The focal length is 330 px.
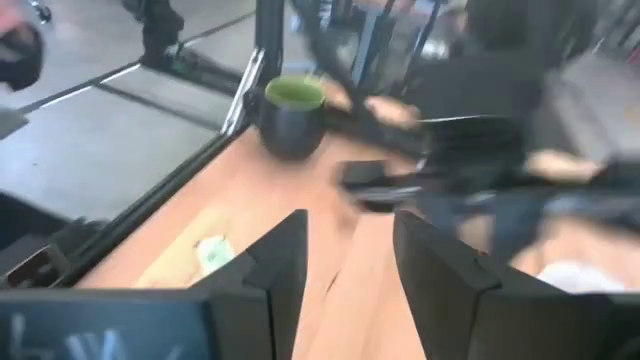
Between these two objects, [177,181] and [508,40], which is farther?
[177,181]

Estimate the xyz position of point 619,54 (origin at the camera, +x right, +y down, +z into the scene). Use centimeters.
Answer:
(333.4, -137.0, 357.9)

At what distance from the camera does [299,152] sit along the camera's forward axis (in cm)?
48.8

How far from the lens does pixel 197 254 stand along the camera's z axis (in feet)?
1.19

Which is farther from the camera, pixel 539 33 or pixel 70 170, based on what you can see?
pixel 70 170

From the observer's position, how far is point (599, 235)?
49.6 centimetres

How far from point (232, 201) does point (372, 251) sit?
0.19 meters

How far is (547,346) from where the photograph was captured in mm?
46

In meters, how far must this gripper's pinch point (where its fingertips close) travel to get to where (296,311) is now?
0.03

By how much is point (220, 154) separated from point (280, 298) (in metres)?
0.46

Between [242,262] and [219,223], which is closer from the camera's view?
[242,262]

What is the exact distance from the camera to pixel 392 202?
246 millimetres

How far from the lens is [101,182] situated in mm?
1440

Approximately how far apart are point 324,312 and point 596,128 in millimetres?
2881

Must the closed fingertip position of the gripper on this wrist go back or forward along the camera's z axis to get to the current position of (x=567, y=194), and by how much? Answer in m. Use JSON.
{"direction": "forward", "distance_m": 0.070}

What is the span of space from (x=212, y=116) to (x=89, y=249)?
1.74 metres

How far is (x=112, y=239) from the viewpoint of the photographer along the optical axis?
35.5cm

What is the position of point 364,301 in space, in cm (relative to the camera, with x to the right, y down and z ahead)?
(5.0, 13.3, 35.1)

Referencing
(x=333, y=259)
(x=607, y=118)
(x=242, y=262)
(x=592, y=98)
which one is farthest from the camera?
(x=592, y=98)

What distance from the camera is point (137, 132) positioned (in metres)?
1.74

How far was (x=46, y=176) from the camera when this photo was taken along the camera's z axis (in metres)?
1.42

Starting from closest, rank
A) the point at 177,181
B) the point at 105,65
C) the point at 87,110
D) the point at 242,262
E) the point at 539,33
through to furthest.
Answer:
1. the point at 242,262
2. the point at 539,33
3. the point at 177,181
4. the point at 87,110
5. the point at 105,65

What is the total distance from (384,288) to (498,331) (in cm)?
32.8

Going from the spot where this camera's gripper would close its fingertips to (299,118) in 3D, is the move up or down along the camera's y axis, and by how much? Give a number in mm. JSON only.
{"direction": "up", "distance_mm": 101}

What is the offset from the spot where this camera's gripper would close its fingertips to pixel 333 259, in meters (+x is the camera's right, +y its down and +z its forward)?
(0.007, 0.078, 0.277)

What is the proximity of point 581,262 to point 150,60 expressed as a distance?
80.4 centimetres

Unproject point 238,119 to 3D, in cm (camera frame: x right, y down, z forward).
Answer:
(-13.2, -9.8, 54.1)
